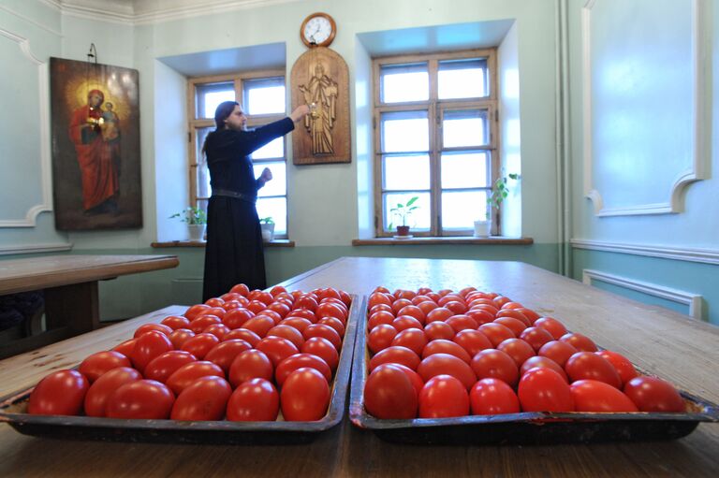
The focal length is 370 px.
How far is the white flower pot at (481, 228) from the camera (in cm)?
311.9
